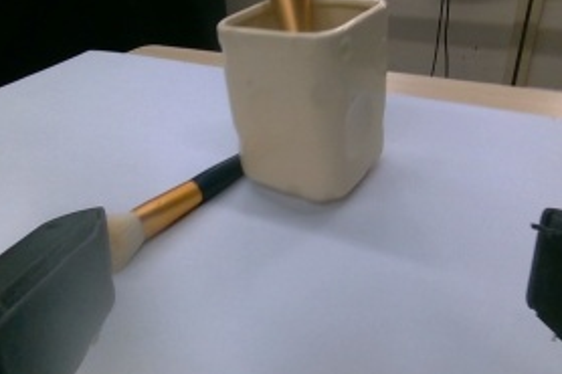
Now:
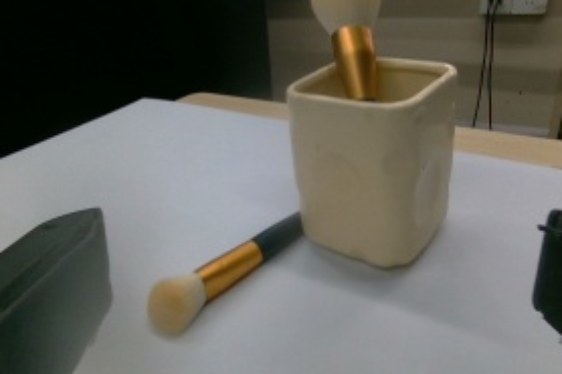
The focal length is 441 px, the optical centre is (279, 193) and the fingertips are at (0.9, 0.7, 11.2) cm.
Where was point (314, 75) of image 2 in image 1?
[248, 11]
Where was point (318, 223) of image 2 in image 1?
[255, 161]
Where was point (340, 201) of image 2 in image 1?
[274, 137]
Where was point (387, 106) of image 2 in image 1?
[313, 35]
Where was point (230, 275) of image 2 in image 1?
[169, 214]
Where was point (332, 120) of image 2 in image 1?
[261, 53]
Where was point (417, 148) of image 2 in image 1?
[344, 79]
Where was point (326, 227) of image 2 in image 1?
[263, 164]
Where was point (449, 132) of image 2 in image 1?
[380, 65]
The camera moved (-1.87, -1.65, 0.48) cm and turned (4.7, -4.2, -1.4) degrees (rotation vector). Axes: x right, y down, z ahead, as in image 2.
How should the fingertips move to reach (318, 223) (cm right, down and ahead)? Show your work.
In image 1: (255, 161)
Lens distortion: small
Without the rotation = (255, 161) rotated by (-4.7, 4.2, 1.4) degrees = (288, 197)
Shift in x = 288 - 318 = -30 px
Pixels from centre = 288 - 279 = 9 px
Depth = (focal length * move right - pixels from centre * move ahead) / shift = (441 * (-1.87) - 9 * 0.48) / (-30) = (-824.67 - 4.32) / (-30) = -828.99 / (-30) = 27.6 cm
Right of the camera = (x - centre x) * depth / focal length = (318 - 279) * 27.6 / 441 = 2.4 cm
Down from the camera = (y - centre y) * depth / focal length = (223 - 193) * 27.6 / 441 = 1.9 cm
Offset = (right, down, depth) - fingertips = (2.4, 1.9, 27.6) - (0.9, 0.7, 11.2) = (1.5, 1.2, 16.4) cm
Between the fingers? no
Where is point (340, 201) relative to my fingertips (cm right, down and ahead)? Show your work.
In image 1: (274, 137)
Lens distortion: small
Without the rotation = (274, 137) rotated by (-4.7, 4.2, 1.4) degrees = (307, 174)
Shift in x = 307 - 340 = -33 px
Pixels from centre = 307 - 279 = 28 px
Depth = (focal length * move right - pixels from centre * move ahead) / shift = (441 * (-1.87) - 28 * 0.48) / (-33) = (-824.67 - 13.44) / (-33) = -838.11 / (-33) = 25.4 cm
Right of the camera = (x - centre x) * depth / focal length = (340 - 279) * 25.4 / 441 = 3.5 cm
Down from the camera = (y - centre y) * depth / focal length = (201 - 193) * 25.4 / 441 = 0.5 cm
Offset = (right, down, depth) - fingertips = (3.5, 0.5, 25.4) - (0.9, 0.7, 11.2) = (2.6, -0.2, 14.2) cm
Between the fingers? no
